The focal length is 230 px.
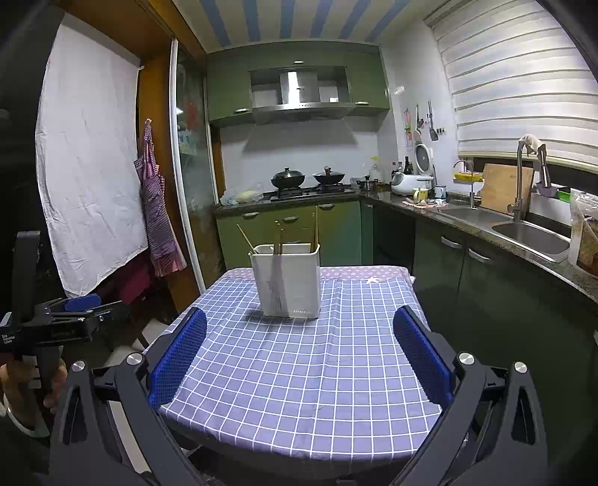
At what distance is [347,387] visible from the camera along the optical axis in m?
0.310

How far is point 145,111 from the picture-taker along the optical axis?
1124 mm

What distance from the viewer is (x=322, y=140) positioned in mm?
2283

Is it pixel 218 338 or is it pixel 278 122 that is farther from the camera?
pixel 278 122

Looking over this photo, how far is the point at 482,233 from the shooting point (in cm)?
64.6

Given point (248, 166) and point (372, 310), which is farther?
point (248, 166)

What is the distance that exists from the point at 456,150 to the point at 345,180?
4.313 feet

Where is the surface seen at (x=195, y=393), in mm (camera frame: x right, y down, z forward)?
(-174, 250, 307)

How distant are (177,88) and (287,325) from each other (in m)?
1.682

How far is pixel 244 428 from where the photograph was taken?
246 mm

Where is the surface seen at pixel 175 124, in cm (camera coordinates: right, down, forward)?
(-75.2, -75.7, 113.2)

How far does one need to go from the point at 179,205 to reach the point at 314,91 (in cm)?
163.9

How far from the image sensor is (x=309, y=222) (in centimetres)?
199.6

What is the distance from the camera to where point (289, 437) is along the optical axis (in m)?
0.233

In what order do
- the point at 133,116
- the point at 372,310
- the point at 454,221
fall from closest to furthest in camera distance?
1. the point at 372,310
2. the point at 454,221
3. the point at 133,116

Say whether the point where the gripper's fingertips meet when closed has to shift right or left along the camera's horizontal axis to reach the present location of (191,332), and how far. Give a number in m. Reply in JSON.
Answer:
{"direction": "left", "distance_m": 0.051}

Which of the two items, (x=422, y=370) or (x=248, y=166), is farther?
(x=248, y=166)

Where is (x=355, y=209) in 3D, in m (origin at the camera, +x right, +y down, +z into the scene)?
(0.520, -0.332, 1.981)

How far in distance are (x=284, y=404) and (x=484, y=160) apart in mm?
1694

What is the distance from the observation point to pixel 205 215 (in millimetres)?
1733

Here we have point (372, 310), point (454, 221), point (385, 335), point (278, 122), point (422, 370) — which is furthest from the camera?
point (278, 122)

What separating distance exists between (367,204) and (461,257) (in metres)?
1.110

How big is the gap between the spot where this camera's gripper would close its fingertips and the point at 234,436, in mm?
267

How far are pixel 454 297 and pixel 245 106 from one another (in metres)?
2.126

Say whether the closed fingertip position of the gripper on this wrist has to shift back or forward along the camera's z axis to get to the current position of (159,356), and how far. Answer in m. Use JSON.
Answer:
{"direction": "back", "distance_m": 0.057}

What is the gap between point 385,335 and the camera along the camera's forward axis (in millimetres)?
413

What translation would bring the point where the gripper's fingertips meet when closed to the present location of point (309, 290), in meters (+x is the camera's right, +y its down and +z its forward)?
(0.025, 0.054, 0.347)
